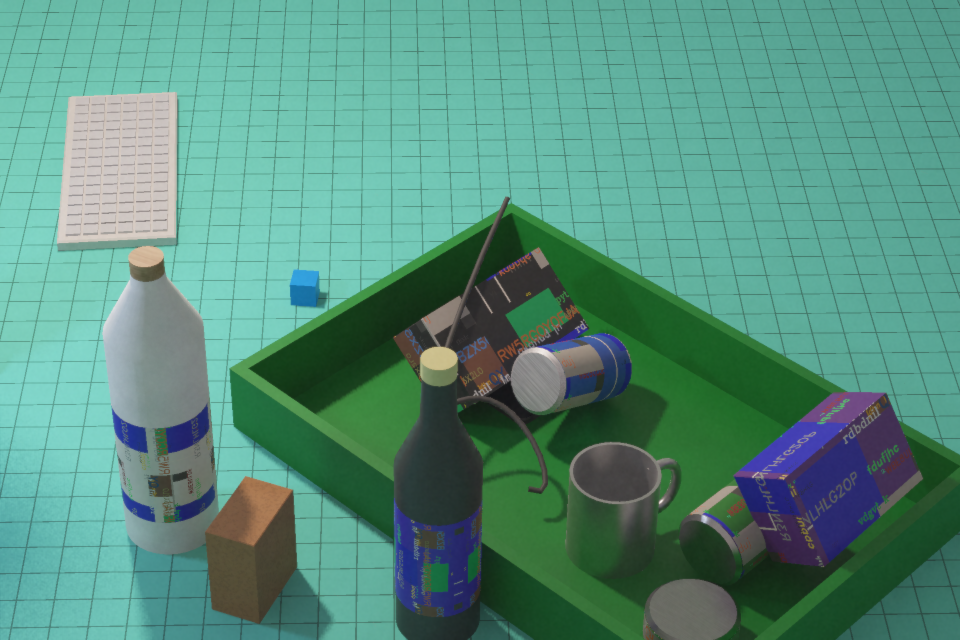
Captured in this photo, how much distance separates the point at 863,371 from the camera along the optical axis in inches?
86.31

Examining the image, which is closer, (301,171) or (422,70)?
(301,171)

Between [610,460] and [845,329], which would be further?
[845,329]

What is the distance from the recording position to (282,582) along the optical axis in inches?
75.85

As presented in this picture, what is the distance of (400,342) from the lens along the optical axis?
2.109 meters

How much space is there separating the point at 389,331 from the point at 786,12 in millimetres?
859

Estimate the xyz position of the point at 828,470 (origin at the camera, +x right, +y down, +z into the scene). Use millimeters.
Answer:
(309, 133, 1877)

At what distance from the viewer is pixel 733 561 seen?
190.0cm

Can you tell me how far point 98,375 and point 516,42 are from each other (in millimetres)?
804

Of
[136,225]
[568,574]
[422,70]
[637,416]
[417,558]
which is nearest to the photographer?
[417,558]

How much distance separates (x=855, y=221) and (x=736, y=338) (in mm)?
362

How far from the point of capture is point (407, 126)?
2545 mm

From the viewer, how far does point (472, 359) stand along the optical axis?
2.077 m

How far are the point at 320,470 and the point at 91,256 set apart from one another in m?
0.462

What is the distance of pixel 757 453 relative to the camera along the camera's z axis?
6.840 ft

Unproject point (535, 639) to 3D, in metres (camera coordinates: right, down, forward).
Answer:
(0.049, 0.285, 1.886)

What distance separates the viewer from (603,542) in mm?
1919
